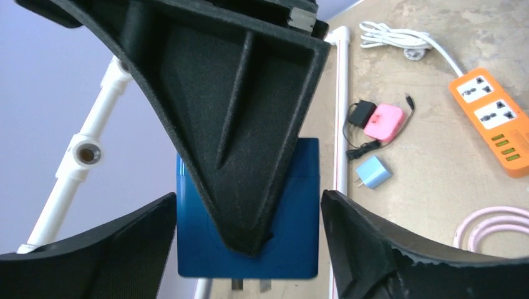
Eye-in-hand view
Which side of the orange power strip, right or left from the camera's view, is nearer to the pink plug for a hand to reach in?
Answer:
left
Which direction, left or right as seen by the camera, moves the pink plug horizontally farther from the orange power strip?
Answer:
left
